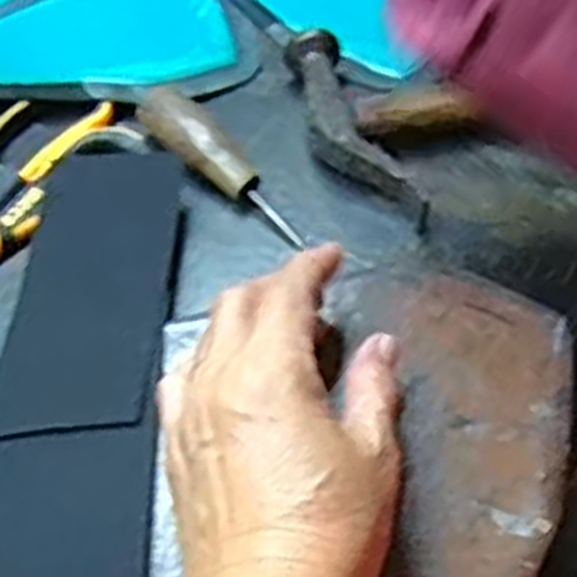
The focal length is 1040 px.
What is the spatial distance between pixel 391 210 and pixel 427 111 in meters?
0.049

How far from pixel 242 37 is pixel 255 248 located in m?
0.139

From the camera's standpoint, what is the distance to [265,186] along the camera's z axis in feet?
1.608

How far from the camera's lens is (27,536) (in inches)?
14.49

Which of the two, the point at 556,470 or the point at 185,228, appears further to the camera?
the point at 185,228

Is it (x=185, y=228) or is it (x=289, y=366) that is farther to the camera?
(x=185, y=228)

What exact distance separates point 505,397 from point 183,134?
0.193 m

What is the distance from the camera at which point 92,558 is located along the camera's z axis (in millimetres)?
363

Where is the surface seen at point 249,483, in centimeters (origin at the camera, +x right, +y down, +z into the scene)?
(-1.2, 6.2, 32.6)

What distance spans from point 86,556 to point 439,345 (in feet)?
0.524

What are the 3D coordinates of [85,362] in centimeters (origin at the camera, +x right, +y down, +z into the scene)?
(-8.0, 2.9, 40.4)

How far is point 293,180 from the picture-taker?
493 mm

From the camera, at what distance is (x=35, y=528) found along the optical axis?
370 mm

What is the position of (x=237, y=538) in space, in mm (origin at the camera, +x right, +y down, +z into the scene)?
(-16, 78, 322)

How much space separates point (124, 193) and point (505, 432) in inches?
7.91

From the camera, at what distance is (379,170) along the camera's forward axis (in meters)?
0.476

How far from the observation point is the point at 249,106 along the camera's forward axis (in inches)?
20.56

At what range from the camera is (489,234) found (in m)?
0.472

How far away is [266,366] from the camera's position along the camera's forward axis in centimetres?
34.1

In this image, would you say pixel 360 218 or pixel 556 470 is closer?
pixel 556 470

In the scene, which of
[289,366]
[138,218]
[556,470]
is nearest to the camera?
[289,366]

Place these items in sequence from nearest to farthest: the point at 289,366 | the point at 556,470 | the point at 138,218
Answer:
the point at 289,366, the point at 556,470, the point at 138,218

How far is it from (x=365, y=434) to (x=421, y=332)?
8.6cm
